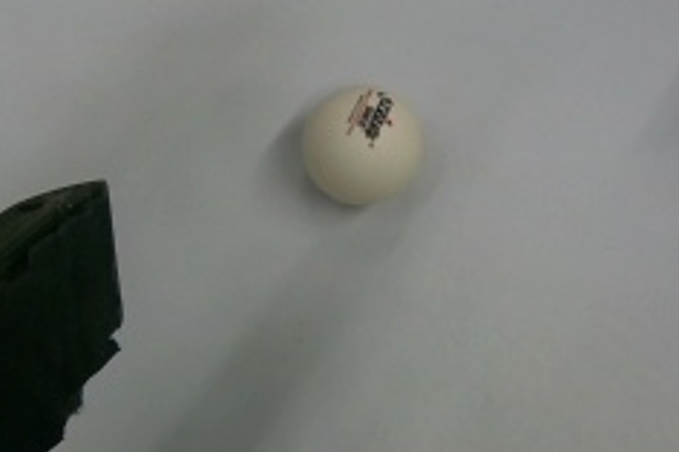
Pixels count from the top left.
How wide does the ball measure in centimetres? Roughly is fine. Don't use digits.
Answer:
Four centimetres
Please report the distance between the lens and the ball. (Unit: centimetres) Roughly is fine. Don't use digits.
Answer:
Nineteen centimetres
